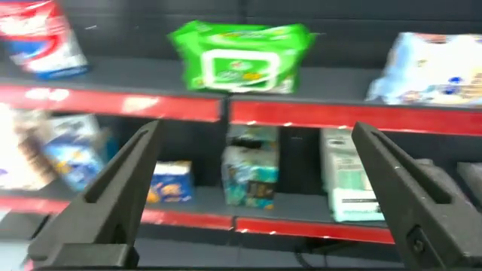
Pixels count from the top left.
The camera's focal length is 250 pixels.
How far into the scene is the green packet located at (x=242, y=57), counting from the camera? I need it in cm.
Roughly 38.9 centimetres
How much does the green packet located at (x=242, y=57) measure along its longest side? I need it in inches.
Roughly 7.7 inches
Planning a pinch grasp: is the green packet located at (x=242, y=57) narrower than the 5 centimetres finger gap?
No
